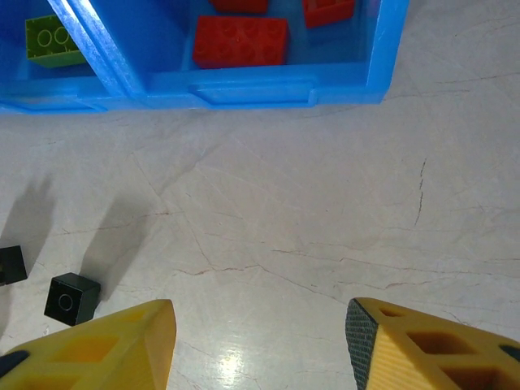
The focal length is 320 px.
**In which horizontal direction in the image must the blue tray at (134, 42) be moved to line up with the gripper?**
right

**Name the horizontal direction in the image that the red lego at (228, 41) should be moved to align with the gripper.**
right

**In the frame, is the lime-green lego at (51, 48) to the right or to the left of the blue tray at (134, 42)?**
left

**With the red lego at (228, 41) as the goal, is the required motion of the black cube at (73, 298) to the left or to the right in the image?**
right

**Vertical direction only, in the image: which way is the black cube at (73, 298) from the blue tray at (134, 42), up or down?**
down

